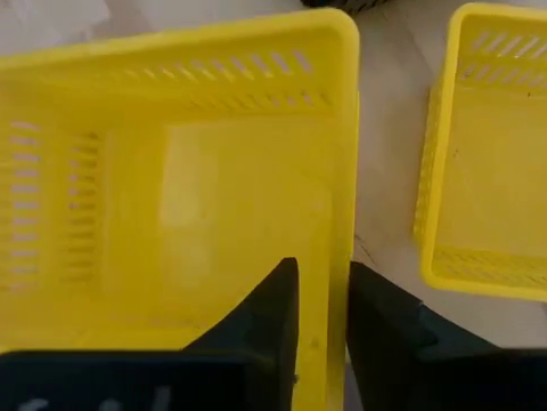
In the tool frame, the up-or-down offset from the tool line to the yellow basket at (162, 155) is 1.3 cm up.
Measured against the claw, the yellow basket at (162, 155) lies left.
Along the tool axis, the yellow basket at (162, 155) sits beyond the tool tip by 9.5 cm.
